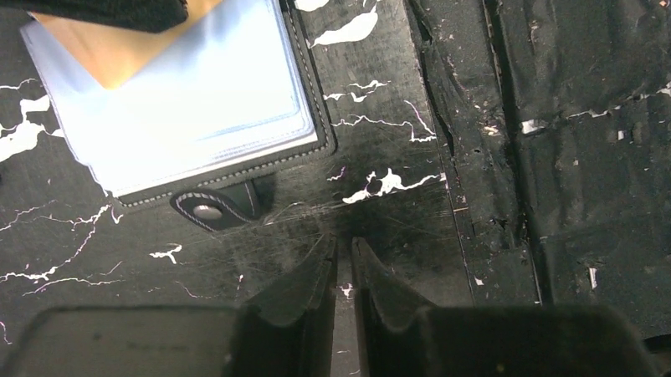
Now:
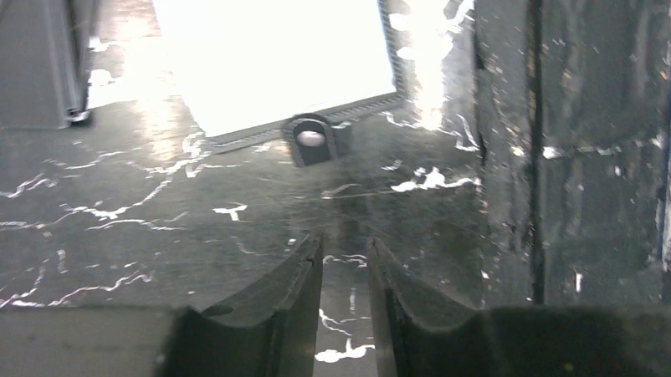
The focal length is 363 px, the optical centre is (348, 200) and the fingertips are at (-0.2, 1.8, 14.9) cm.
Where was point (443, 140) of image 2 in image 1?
[393, 134]
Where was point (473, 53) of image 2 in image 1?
[412, 21]
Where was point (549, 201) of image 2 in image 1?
[539, 186]
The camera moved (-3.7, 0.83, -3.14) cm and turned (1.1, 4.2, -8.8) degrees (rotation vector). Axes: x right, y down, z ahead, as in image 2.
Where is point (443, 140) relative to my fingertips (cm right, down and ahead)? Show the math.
Match in image 1: (393, 134)
Lens distortion: small
With the camera's turn undone = (393, 134) rotated by (-1.1, -4.2, 8.8) degrees = (375, 147)
Shift in x = 375 - 443 = -68 px
Pixels from centre = 375 - 348 = 27 px
Depth = (focal length * move right - pixels from centre * move ahead) / shift = (363 * (-3.7) - 27 * (-3.14)) / (-68) = (-1343.1 - (-84.78)) / (-68) = -1258.32 / (-68) = 18.5 cm
Right of the camera = (x - centre x) * depth / focal length = (443 - 348) * 18.5 / 363 = 4.8 cm
Down from the camera = (y - centre y) * depth / focal length = (140 - 200) * 18.5 / 363 = -3.1 cm
From the fingertips = (right, down, depth) - fingertips = (4.8, -3.1, 18.5) - (-0.2, 1.8, 14.9) = (5.0, -4.9, 3.6) cm
If I closed now, would that point be between the fingertips? no
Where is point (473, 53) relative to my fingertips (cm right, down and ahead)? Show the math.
Match in image 1: (412, 21)
Lens distortion: small
With the camera's turn undone = (412, 21) rotated by (-1.1, -4.2, 8.8) degrees = (410, 41)
Shift in x = 410 - 473 = -63 px
Pixels from centre = 410 - 348 = 62 px
Depth = (focal length * move right - pixels from centre * move ahead) / shift = (363 * (-3.7) - 62 * (-3.14)) / (-63) = (-1343.1 - (-194.68)) / (-63) = -1148.42 / (-63) = 18.2 cm
Right of the camera = (x - centre x) * depth / focal length = (473 - 348) * 18.2 / 363 = 6.3 cm
Down from the camera = (y - centre y) * depth / focal length = (53 - 200) * 18.2 / 363 = -7.4 cm
From the fingertips = (right, down, depth) - fingertips = (6.3, -7.4, 18.2) - (-0.2, 1.8, 14.9) = (6.5, -9.2, 3.3) cm
If I closed now, would that point be between the fingertips? no
